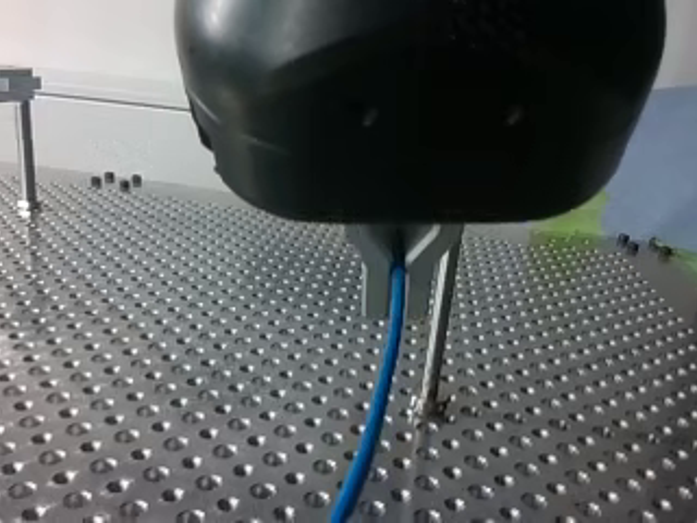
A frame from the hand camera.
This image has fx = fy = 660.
Can you tell how much farther the camera is from the surface at (650, 295) than from the post located at (438, 327)?
A) 84.2 centimetres
B) 20.8 centimetres
C) 169.3 centimetres
D) 41.9 centimetres
B) 20.8 centimetres
Could you estimate how far the surface at (86, 251) is from the camera?
A) 47.1 centimetres
B) 33.6 centimetres
C) 66.1 centimetres
A) 47.1 centimetres
What's the range from the camera to the surface at (68, 463)?
A) 50.1 centimetres
B) 11.8 centimetres
C) 5.7 centimetres
D) 24.3 centimetres
D) 24.3 centimetres
What is the distance between the camera and the surface at (147, 101)?
A) 237.7 centimetres
B) 115.6 centimetres
B) 115.6 centimetres
How far from the camera would you say the surface at (478, 419) is?
A) 20.7 centimetres
B) 30.1 centimetres
B) 30.1 centimetres
